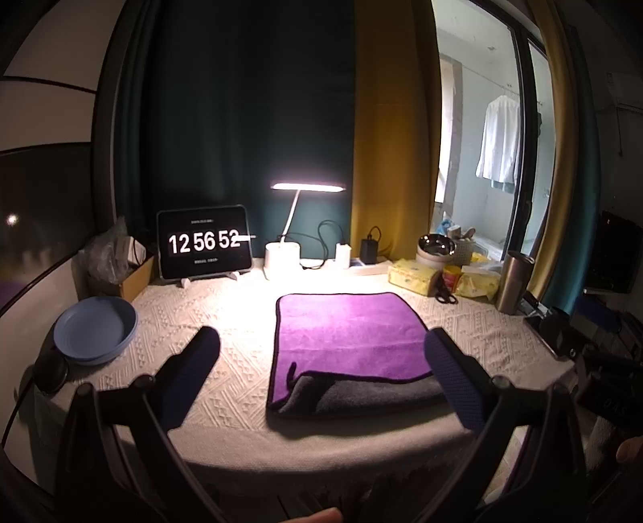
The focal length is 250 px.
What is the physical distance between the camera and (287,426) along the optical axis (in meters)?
0.25

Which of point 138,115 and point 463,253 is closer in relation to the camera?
point 138,115

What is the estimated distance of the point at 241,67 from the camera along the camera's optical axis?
47.1 cm

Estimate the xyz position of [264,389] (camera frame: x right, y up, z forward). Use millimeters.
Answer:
(-78, -182, 308)

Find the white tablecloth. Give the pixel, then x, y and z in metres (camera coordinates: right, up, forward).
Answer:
(241, 306), at (-0.164, -0.096, 0.496)

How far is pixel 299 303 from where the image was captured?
52.7cm

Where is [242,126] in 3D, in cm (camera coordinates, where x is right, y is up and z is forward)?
(-20.1, 34.7, 55.1)

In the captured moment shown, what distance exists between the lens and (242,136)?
564mm

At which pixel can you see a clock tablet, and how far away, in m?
[204, 241], 0.578 m

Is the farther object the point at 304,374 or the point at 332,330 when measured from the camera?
the point at 332,330

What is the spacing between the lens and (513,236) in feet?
3.21

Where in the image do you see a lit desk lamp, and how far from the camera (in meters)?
(281, 258), 0.641 meters

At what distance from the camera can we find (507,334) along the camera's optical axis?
1.359ft

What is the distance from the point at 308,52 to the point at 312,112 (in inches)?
7.18

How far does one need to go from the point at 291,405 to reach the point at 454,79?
286.1 centimetres

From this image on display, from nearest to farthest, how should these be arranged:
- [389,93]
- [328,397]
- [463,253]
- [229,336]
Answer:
[328,397], [229,336], [389,93], [463,253]

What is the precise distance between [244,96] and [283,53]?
0.16m

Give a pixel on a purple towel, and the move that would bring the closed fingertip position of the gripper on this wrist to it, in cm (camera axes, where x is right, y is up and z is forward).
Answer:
[350, 334], offset (5.6, -10.1, 30.6)

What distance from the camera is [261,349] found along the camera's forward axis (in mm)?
385

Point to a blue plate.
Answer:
(95, 330)

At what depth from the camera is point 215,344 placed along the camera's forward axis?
3.97 inches

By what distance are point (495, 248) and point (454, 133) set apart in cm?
119.9
